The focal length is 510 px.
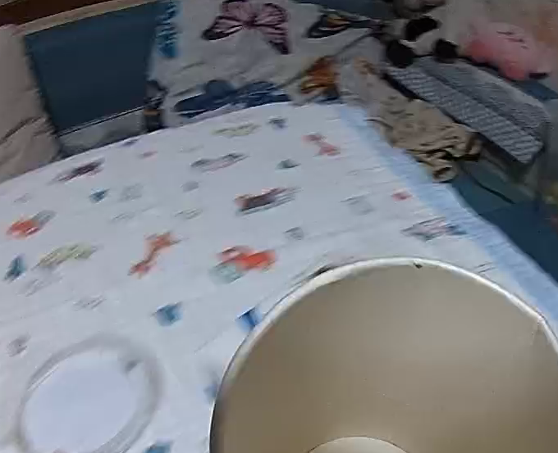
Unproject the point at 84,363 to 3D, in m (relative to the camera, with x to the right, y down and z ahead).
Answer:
(-0.124, 0.078, 0.293)

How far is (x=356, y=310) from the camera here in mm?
104

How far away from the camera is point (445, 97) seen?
1196mm

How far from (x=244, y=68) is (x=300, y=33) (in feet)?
0.556

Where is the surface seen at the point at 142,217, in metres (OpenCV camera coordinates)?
(-0.116, -0.011, 0.420)

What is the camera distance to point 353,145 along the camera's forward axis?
1.712 feet

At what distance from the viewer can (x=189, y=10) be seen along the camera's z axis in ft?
3.666

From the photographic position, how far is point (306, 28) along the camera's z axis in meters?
1.204

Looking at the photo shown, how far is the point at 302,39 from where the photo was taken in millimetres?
1196

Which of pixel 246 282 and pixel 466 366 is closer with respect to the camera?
pixel 466 366

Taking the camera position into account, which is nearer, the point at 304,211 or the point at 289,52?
the point at 304,211

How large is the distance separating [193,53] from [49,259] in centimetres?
85.4

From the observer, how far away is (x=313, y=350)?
0.330ft

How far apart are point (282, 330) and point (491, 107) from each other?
45.00 inches

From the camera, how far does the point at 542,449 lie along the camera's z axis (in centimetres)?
8.0

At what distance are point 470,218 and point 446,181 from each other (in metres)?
0.662
